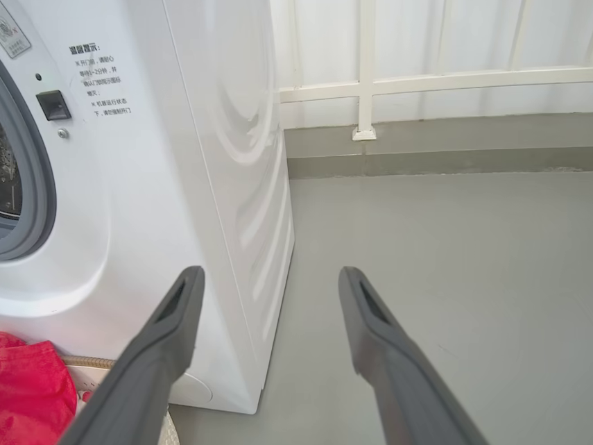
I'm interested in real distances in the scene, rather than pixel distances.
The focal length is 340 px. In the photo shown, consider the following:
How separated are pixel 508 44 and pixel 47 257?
122.2cm

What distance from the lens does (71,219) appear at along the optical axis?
1.041 feet

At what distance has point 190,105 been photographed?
271 millimetres

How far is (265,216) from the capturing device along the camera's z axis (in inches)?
20.55

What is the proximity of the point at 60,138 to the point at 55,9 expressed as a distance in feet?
0.348

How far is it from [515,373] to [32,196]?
0.664 metres

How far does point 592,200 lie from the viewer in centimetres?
87.8

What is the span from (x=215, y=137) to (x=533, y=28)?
1077mm

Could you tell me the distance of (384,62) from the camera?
3.473 ft

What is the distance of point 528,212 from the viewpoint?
0.867m

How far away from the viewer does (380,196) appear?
1.002 metres

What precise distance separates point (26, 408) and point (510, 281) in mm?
808

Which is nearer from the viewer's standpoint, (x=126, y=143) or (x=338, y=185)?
(x=126, y=143)

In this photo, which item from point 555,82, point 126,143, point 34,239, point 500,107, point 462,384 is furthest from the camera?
point 500,107

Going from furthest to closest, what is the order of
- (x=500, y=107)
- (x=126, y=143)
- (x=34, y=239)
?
(x=500, y=107)
(x=34, y=239)
(x=126, y=143)

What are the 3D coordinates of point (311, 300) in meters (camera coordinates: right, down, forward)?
(0.028, 0.154, 0.682)

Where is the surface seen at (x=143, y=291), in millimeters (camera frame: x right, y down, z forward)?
(-157, 72, 337)

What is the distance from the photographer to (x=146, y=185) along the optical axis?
0.260 metres

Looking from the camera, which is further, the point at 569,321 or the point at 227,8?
the point at 569,321

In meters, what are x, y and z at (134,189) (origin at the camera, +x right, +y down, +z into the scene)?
(-0.131, -0.027, 0.264)

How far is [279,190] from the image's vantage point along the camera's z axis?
63.0 centimetres

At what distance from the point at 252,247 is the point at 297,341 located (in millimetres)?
239

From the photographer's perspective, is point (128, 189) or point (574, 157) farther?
point (574, 157)
